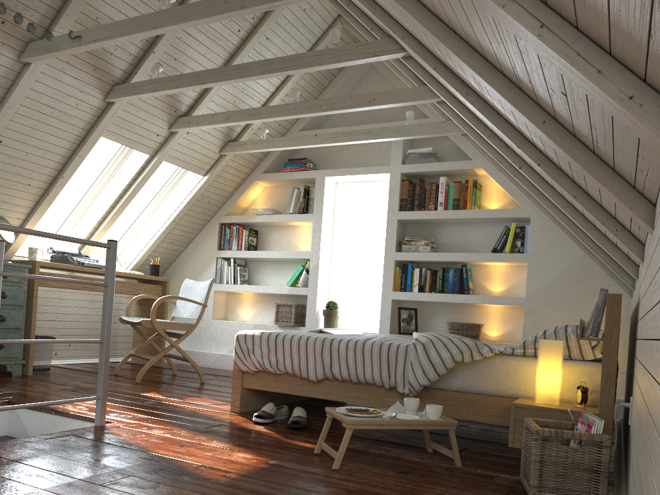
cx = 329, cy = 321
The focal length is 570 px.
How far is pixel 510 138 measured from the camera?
2004mm

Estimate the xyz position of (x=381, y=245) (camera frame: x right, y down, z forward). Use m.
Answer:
(0.46, -0.68, 5.08)

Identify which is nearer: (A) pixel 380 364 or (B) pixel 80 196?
(A) pixel 380 364

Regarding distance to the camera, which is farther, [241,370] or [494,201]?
[494,201]

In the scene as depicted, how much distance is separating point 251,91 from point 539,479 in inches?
145

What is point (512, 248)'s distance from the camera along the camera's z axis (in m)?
4.33

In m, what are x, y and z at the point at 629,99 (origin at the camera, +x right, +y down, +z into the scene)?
(0.40, -0.30, 0.76)

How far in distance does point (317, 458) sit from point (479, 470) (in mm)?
623

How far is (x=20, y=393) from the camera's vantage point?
10.5 feet

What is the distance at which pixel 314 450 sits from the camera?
7.46ft

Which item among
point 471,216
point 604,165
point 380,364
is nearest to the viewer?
point 604,165

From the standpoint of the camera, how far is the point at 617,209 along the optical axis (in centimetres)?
169

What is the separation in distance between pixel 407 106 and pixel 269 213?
4.95 feet

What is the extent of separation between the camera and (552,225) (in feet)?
13.4

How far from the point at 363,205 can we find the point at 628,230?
3.49 m

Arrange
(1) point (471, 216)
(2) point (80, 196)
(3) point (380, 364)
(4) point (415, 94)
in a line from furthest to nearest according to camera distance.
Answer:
(2) point (80, 196)
(1) point (471, 216)
(4) point (415, 94)
(3) point (380, 364)

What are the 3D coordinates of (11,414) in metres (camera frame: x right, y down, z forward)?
(-1.67, 0.49, 2.97)

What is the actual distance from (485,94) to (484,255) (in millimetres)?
2475

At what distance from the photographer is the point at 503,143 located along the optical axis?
8.54 ft

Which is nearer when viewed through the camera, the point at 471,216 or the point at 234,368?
the point at 234,368

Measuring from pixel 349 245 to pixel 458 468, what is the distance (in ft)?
10.8

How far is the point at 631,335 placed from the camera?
2.80 metres

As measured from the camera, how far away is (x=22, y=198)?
13.1 ft
